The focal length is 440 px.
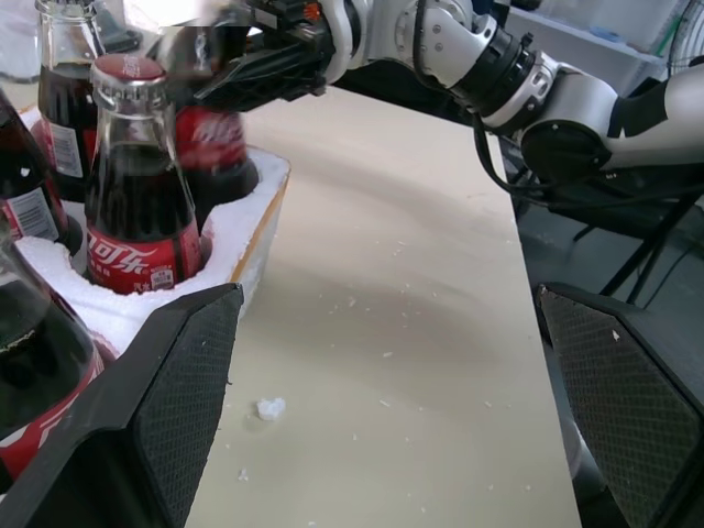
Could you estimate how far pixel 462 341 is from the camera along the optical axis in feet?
1.164

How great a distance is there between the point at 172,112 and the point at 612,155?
0.304 m

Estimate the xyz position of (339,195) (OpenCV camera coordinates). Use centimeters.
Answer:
(-1.4, -7.8, 47.6)

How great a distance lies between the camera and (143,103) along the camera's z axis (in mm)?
168

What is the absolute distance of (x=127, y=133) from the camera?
0.173m

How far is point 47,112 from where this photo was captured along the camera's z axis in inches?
10.07

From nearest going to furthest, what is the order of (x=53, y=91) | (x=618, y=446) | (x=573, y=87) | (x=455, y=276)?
(x=618, y=446), (x=53, y=91), (x=573, y=87), (x=455, y=276)

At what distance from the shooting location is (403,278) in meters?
0.396

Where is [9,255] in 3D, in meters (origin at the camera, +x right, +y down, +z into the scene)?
(-0.097, -0.003, 0.121)

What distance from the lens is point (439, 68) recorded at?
31.7cm

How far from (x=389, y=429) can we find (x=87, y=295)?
192 millimetres

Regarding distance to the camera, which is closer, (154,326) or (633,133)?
(154,326)

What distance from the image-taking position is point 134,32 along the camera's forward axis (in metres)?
0.655

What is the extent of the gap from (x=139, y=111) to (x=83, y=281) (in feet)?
0.289

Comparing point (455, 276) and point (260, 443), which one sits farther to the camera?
point (455, 276)

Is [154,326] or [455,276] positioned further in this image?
[455,276]

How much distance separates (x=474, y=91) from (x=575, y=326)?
11.02 inches

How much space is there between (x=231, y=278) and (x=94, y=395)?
0.173 meters

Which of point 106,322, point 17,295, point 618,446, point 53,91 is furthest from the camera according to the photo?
point 53,91

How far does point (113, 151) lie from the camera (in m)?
0.177

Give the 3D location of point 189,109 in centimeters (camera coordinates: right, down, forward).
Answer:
(-8.8, -8.5, 23.3)

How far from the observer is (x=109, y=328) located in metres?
0.188

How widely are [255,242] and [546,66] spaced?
249 mm
